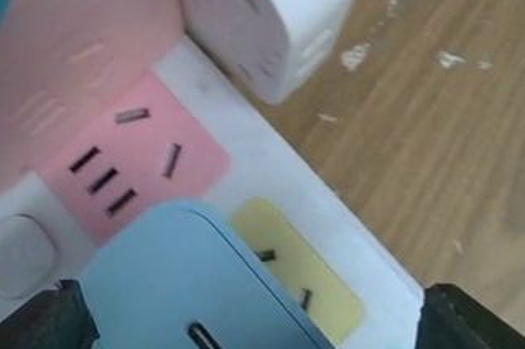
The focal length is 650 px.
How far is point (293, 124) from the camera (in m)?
0.174
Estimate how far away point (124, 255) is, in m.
0.095
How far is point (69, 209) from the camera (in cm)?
14.0
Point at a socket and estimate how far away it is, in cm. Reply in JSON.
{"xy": [283, 251], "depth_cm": 13.7}
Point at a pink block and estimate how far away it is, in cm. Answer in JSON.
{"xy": [92, 17], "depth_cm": 10.7}
